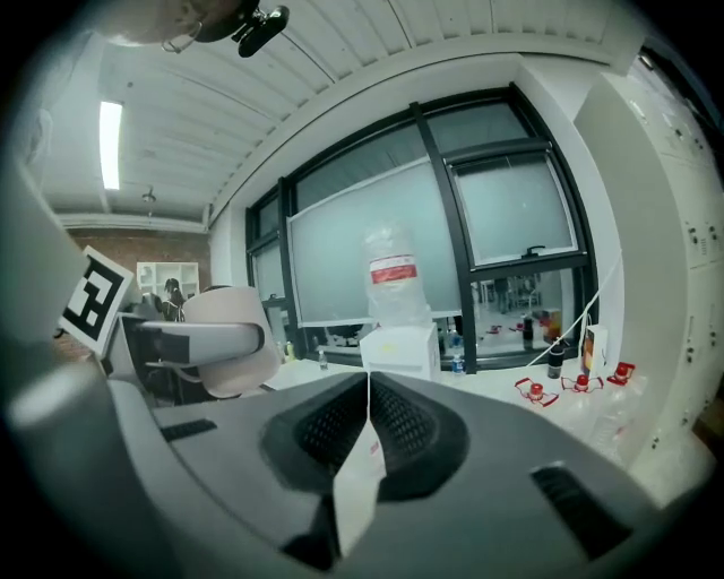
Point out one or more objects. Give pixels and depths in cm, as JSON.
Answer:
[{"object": "dispenser", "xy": [398, 339], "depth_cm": 63.0}]

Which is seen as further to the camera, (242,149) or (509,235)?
(242,149)

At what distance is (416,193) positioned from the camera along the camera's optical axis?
1.150m

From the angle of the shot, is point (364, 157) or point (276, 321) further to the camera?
point (276, 321)

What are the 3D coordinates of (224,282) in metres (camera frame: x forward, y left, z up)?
(2.026, 2.004, 0.064)

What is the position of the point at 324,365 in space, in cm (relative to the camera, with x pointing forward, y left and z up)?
(129.0, 33.7, -64.0)

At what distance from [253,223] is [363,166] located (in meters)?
1.815

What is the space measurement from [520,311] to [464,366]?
557 mm

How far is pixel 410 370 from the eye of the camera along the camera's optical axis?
0.644 metres

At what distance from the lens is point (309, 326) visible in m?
1.703

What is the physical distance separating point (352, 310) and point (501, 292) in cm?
115.1

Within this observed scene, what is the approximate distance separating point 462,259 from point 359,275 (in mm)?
783

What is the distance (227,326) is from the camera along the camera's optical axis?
0.099m

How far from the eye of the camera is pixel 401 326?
691 millimetres

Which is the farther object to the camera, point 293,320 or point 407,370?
point 293,320

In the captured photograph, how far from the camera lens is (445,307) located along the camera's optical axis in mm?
1122

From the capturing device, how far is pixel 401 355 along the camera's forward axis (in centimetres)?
62.6

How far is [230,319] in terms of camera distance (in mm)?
113
